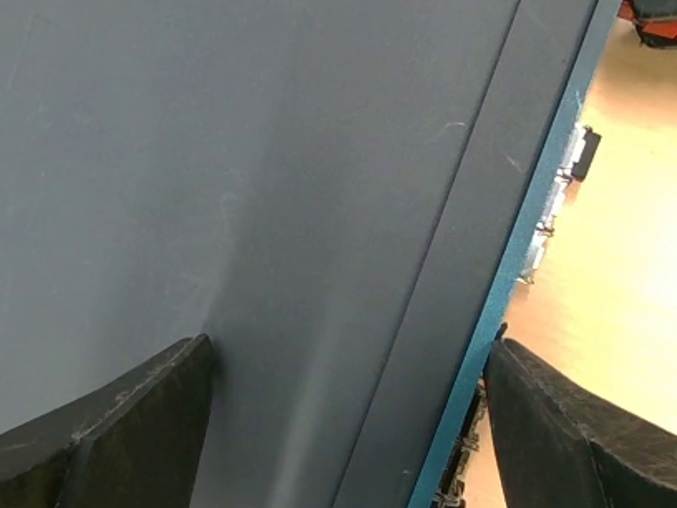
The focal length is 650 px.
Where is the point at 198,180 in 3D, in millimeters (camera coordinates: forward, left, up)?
(157, 33, 17)

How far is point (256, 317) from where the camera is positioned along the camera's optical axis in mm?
153

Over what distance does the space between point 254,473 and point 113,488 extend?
62 millimetres

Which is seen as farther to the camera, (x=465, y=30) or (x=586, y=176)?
(x=586, y=176)

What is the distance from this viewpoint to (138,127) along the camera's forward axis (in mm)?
161

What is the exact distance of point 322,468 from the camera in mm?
148

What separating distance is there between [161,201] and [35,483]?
3.70 inches

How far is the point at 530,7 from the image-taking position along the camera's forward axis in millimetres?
139

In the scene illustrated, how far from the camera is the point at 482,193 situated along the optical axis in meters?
0.140

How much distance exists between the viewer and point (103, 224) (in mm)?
162

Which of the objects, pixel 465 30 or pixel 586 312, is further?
pixel 586 312

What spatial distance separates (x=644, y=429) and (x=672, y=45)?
0.123 meters

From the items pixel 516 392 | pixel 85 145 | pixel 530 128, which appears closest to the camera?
pixel 516 392

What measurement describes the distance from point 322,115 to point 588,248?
3.28 inches

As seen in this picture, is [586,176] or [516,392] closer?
[516,392]

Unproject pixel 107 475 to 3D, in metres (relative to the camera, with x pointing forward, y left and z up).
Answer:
(0.092, 0.033, -0.031)

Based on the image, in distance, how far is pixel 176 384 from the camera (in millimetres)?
124

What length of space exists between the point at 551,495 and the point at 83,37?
0.486 feet

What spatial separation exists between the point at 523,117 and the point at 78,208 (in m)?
0.108

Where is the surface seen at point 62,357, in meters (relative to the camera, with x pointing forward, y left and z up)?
(0.164, 0.069, -0.026)

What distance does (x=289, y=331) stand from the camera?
151mm

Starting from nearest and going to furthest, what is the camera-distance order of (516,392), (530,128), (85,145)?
(516,392), (530,128), (85,145)

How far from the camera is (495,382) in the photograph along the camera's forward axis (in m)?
0.137
